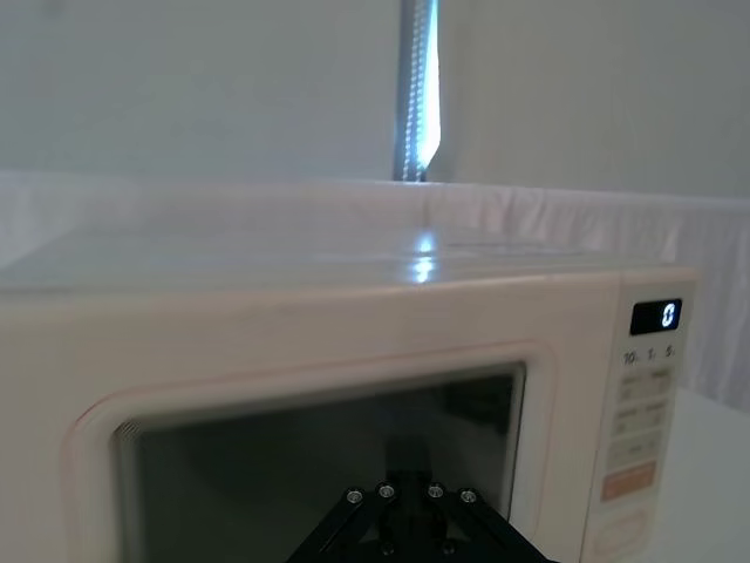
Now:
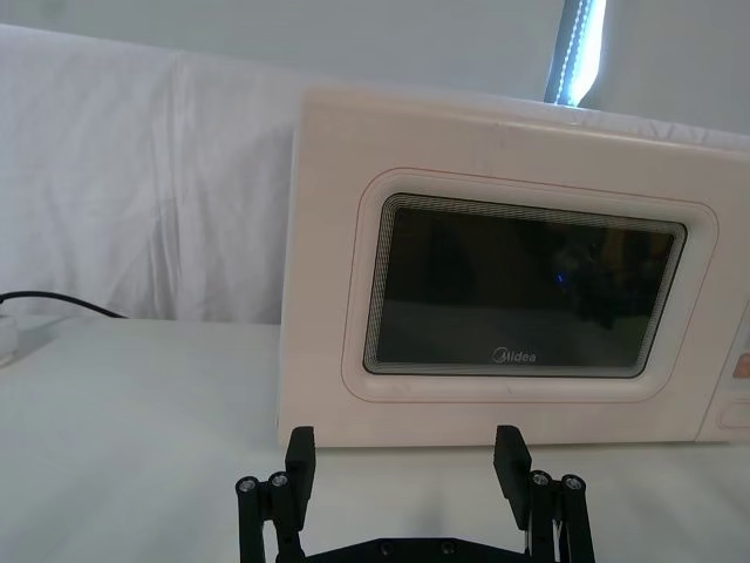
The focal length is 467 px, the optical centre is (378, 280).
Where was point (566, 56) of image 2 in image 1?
[408, 122]
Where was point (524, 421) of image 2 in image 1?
out of view
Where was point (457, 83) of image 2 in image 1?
[300, 158]
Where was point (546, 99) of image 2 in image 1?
[396, 164]
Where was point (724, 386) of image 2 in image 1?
[594, 514]
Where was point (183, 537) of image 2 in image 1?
out of view
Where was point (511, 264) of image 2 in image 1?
[318, 458]
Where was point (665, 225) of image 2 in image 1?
[498, 368]
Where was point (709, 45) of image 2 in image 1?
[537, 104]
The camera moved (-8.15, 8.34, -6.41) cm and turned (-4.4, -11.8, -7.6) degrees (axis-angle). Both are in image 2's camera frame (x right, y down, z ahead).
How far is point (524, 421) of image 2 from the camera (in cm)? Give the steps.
Match in image 1: out of view, so can't triangulate
Depth ≈ 35.3 cm
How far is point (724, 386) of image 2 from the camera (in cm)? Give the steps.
Match in image 1: (594, 514)
Lens distortion: small
With the camera's turn undone = (594, 514) rotated by (4.4, 11.8, 7.6) degrees = (677, 530)
Disparity in y = 530 − 386 = 144 px
Pixels from centre = 530 − 280 = 250 px
Depth = (focal length × move down − pixels from centre × move ahead) ÷ disparity = (467 × 8.34 − 250 × (-6.41)) ÷ 144 = (3894.78 − (-1602.5)) ÷ 144 = 5497.28 ÷ 144 = 38.2 cm
